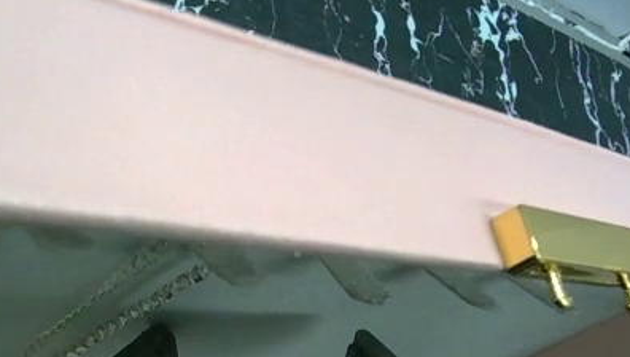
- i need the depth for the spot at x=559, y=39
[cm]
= 65.7
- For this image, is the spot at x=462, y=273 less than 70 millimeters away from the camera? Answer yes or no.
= No.
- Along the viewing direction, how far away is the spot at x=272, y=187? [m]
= 0.092
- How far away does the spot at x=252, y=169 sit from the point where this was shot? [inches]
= 3.6
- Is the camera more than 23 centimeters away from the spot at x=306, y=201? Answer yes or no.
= No.
